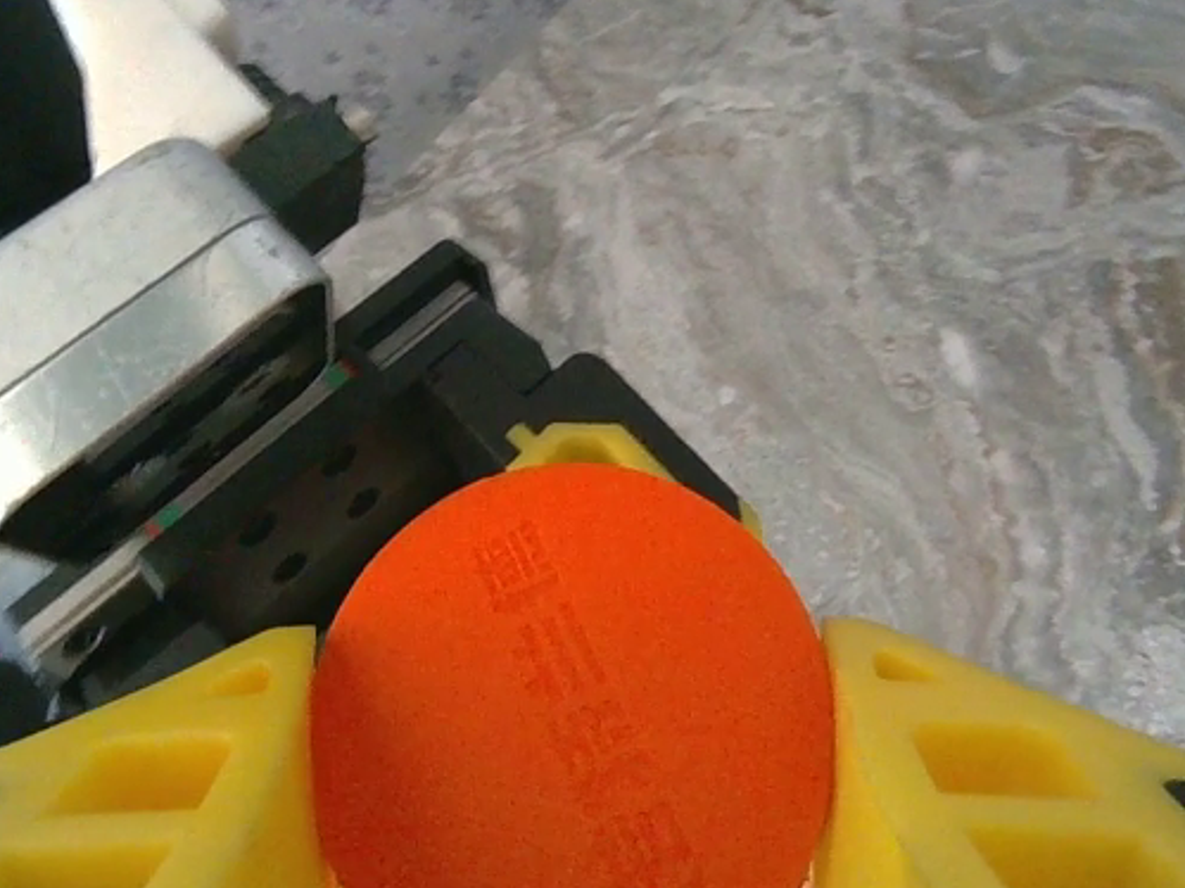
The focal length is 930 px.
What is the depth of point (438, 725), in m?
0.08
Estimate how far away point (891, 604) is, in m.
0.39
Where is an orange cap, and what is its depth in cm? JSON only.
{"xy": [571, 699], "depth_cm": 7.8}
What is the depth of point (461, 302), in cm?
17.1
